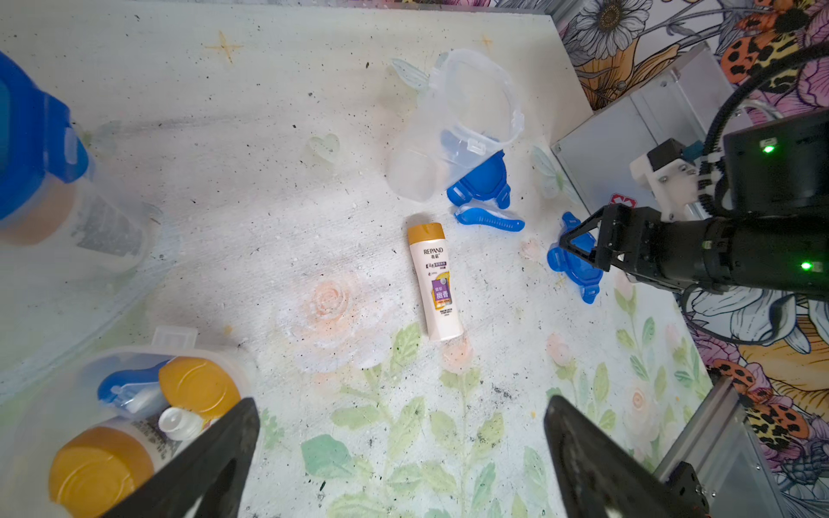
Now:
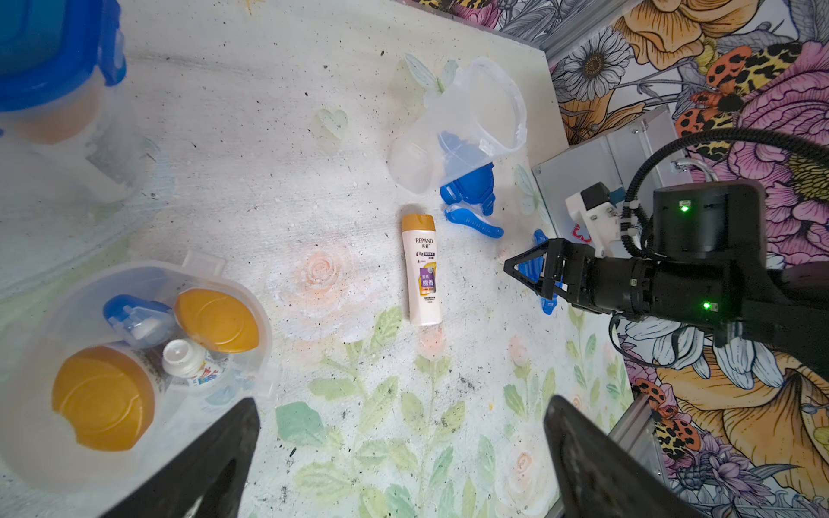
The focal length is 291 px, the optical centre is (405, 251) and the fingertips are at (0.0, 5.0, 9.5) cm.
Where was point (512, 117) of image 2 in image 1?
[505, 104]
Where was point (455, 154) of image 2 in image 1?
[457, 151]
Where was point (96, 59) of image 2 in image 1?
[43, 164]
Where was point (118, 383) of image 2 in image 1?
[108, 466]
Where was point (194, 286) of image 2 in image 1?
[176, 356]
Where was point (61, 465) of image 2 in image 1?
out of view
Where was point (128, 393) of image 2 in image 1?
[119, 475]
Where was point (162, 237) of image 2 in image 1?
[175, 294]
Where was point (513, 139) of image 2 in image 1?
[508, 129]
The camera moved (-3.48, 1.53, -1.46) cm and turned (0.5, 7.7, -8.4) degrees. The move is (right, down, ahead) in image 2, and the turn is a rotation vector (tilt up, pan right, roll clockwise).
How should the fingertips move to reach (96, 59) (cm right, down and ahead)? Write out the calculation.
Same point in image 1: (43, 164)
Lens distortion: small
With the camera's turn undone = (43, 164) rotated by (-0.5, -7.7, 8.4) degrees = (-54, 83)
Shift in x = -54 − 96 = -150 px
Pixels from centre = -54 − 405 = -459 px
Depth = (focal length × move right − pixels from centre × move ahead) ÷ shift = (291 × (-3.48) − (-459) × (-1.46)) ÷ (-150) = (-1012.68 − 670.14) ÷ (-150) = -1682.82 ÷ (-150) = 11.2 cm
Right of the camera ≈ -11.9 cm
Down from the camera ≈ -6.9 cm
Offset = (right, down, depth) − fingertips = (-11.9, -6.9, 11.2) − (0.0, 5.0, 9.5) = (-11.9, -11.9, 1.7) cm
Would the fingertips close on that exact spot? no
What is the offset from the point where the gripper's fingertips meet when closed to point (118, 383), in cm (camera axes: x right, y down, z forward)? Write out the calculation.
Same point in image 1: (108, 466)
Lens distortion: small
With the camera's turn undone = (108, 466) rotated by (-0.5, -7.7, 8.4) degrees = (-24, 452)
Shift in x = -24 − 118 = -142 px
Pixels from centre = -24 − 405 = -429 px
Depth = (focal length × move right − pixels from centre × move ahead) ÷ shift = (291 × (-3.48) − (-429) × (-1.46)) ÷ (-142) = (-1012.68 − 626.34) ÷ (-142) = -1639.02 ÷ (-142) = 11.5 cm
Right of the camera ≈ -11.4 cm
Down from the camera ≈ 4.9 cm
Offset = (right, down, depth) − fingertips = (-11.4, 4.9, 11.5) − (0.0, 5.0, 9.5) = (-11.4, -0.1, 2.0) cm
Would the fingertips close on that exact spot? no
